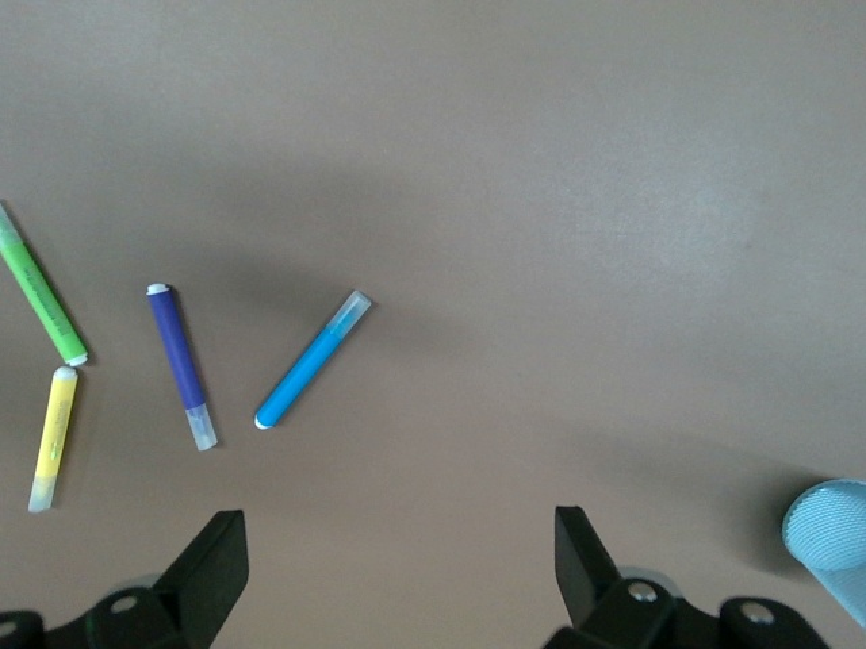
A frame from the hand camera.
Question: Suppose the green marker seen at <14, 249> slid a tiny bit right within the picture. Would its on-screen distance from the blue marker seen at <326, 344> grow?
Answer: no

Question: In a mirrored, selfie-style preview of this shot, which way from the green marker seen at <14, 249> is the blue marker seen at <326, 344>: left or right?
Answer: left

